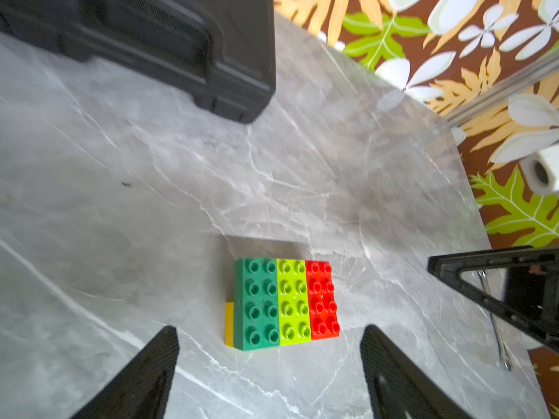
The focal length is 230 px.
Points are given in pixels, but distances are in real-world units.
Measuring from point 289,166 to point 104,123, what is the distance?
0.197 meters

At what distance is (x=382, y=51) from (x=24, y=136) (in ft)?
2.007

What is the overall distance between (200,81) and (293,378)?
0.275 metres

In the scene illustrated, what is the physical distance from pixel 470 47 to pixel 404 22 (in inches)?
7.47

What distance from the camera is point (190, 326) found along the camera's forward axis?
189 millimetres

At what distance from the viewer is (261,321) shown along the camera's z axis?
18.1cm

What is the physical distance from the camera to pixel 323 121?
0.372 meters

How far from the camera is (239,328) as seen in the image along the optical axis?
0.585ft

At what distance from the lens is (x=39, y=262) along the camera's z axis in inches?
5.91

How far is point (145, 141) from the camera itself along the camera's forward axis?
0.212m

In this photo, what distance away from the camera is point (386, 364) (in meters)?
0.078

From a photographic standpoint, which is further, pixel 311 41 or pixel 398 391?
pixel 311 41

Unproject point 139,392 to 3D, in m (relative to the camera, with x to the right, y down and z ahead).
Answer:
(-0.041, 0.050, 0.067)

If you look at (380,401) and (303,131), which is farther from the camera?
(303,131)

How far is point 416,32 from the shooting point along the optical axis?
49.3cm

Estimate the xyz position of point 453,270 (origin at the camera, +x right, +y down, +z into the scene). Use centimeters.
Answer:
(13.2, 4.3, 18.6)

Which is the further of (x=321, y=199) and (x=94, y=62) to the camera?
(x=321, y=199)

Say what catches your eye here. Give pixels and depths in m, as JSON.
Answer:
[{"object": "rectangle", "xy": [285, 302], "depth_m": 0.198}]
